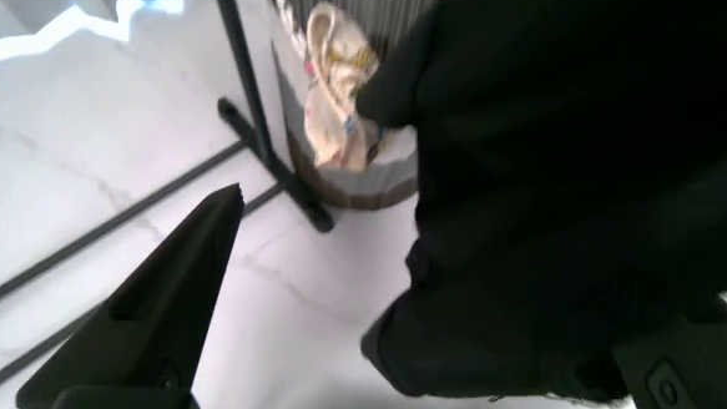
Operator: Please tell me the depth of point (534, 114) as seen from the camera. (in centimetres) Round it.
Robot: It's roughly 12 centimetres from the lens.
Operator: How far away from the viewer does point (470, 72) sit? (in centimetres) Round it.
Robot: Around 13 centimetres.
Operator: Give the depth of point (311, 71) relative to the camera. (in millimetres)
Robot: 410 millimetres or so.
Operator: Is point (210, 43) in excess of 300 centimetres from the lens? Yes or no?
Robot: no
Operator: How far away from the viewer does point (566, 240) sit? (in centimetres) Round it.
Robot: Maybe 12 centimetres.
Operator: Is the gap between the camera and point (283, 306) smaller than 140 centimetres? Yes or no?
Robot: yes
